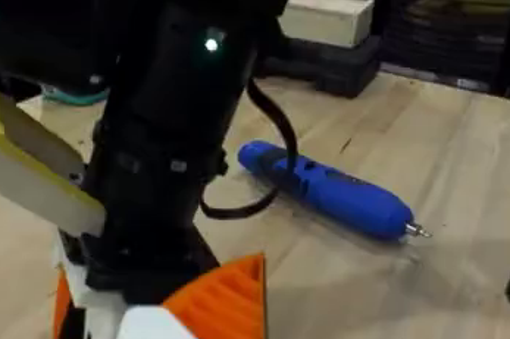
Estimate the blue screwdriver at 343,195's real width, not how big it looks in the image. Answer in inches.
Roughly 1.7 in.
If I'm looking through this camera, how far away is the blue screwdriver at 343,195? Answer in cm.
Roughly 50.6 cm.
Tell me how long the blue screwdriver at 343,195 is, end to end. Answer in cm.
Roughly 21.9 cm.
